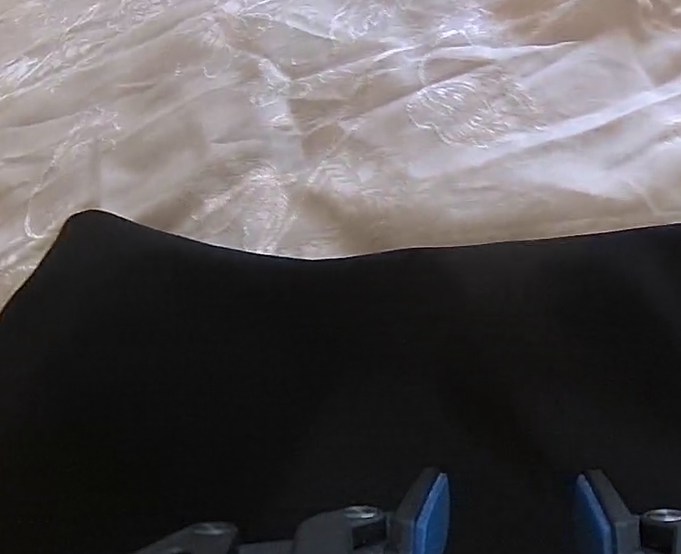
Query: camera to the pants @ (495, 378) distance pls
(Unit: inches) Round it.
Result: 8 in
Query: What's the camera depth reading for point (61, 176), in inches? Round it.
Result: 14 in
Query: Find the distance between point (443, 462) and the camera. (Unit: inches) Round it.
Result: 8 in
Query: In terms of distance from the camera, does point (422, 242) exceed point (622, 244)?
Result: yep
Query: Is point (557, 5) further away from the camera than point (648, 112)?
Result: yep
